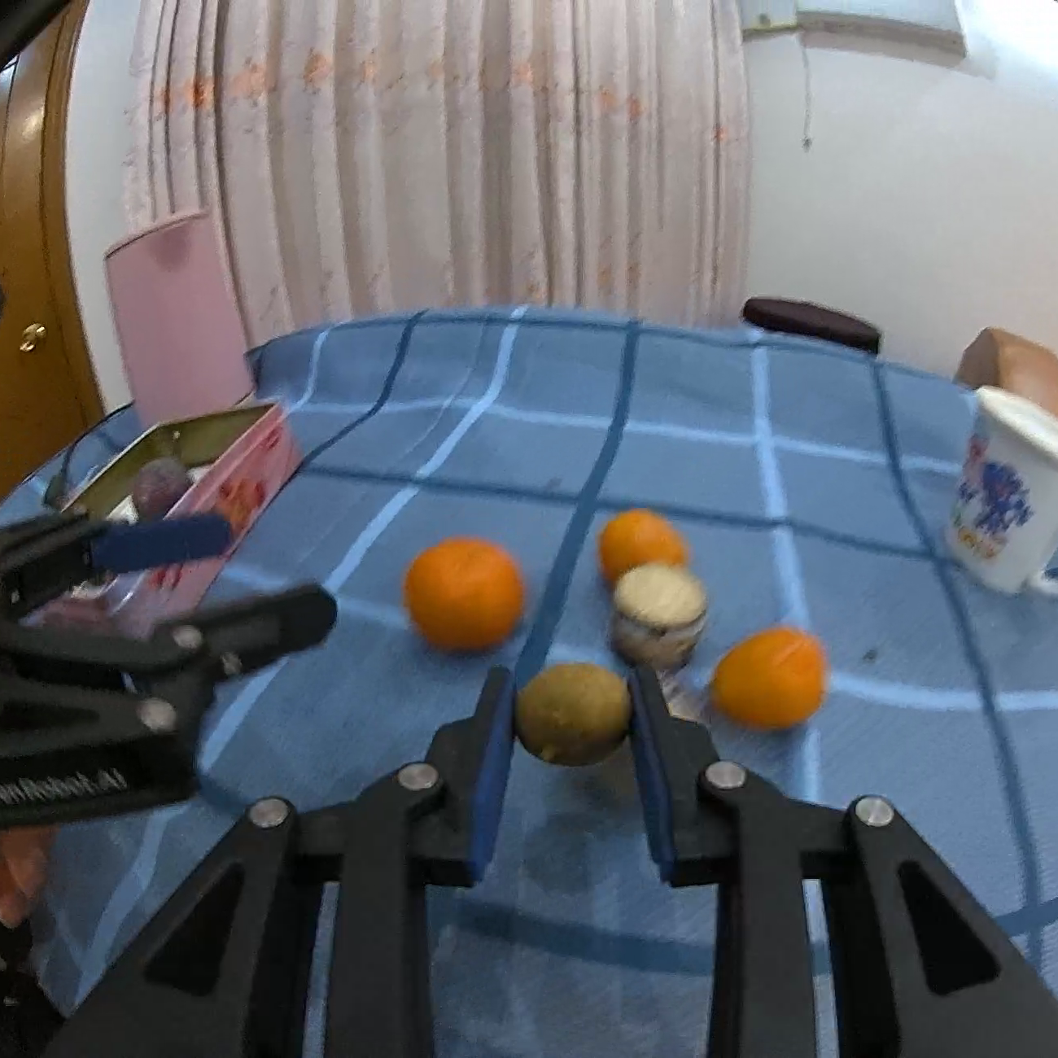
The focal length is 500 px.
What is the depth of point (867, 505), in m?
0.272
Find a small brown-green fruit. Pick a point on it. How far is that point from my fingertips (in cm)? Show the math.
Where the fingertips would meet: at (570, 694), depth ~ 12.9 cm
Small brown-green fruit: at (573, 713), depth ~ 10.4 cm
Forward = object depth - fingertip depth = 10.4 - 12.9 = -2.5 cm
Right of the fingertips ~ 0.0 cm
Down from the fingertips ~ -0.3 cm
Straight-line distance = sqrt(forward**2 + right**2 + down**2) = sqrt((-2.5)**2 + 0.0**2 + (-0.3)**2) = 2.5 cm
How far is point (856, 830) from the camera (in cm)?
5.7
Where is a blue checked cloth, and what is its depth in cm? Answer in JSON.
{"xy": [920, 783], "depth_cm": 13.4}
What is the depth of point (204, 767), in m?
0.140
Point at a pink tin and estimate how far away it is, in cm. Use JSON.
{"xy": [253, 468], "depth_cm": 25.9}
